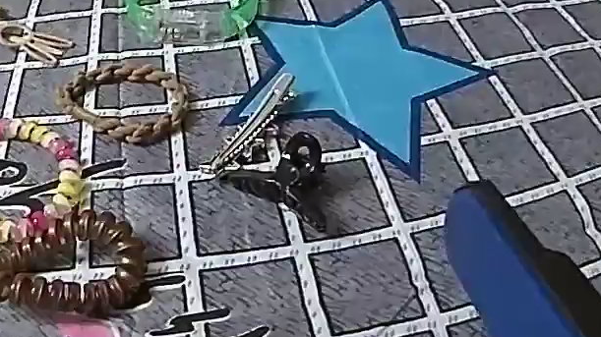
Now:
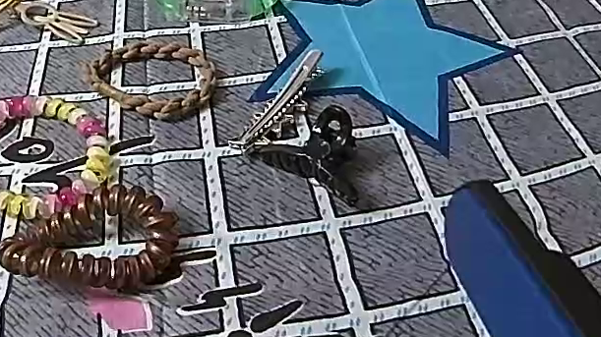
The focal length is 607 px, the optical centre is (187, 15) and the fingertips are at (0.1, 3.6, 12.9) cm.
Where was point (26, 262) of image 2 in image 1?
out of view
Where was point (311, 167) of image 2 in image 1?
[280, 193]
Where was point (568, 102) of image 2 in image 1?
[541, 124]
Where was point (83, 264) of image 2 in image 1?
[53, 289]
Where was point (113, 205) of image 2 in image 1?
[83, 230]
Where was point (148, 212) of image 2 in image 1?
[117, 238]
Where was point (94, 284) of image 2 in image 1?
[64, 308]
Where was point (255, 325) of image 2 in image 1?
out of view
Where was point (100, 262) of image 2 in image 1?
[70, 287]
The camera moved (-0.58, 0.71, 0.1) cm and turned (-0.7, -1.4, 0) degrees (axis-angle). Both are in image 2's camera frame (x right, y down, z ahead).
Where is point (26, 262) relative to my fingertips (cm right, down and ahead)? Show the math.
Match in image 1: out of view, so can't triangulate
Estimated depth ≈ 18.9 cm
Right of the camera ≈ -5.5 cm
Down from the camera ≈ 8.4 cm
From the fingertips = (right, down, depth) − fingertips = (-5.5, 8.4, 18.9) − (0.1, 3.6, 12.9) = (-5.6, 4.8, 6.0) cm
Is that point where the fingertips would close? no
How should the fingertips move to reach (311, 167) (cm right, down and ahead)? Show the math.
Match in image 1: (280, 193)
Lens distortion: small
Corrected for the turn = (280, 193) rotated by (0.7, 1.4, 0) degrees = (295, 186)
Shift in y = 186 − 167 = 19 px
Pixels from centre = 186 − 15 = 171 px
Depth = (focal length × move down − pixels from centre × move ahead) ÷ shift = (607 × 0.71 − 171 × 0.1) ÷ 19 = (430.97 − 17.1) ÷ 19 = 413.87 ÷ 19 = 21.8 cm
Right of the camera ≈ 4.6 cm
Down from the camera ≈ 5.7 cm
From the fingertips = (right, down, depth) − fingertips = (4.6, 5.7, 21.8) − (0.1, 3.6, 12.9) = (4.5, 2.1, 8.9) cm
Is that point where the fingertips would close? no
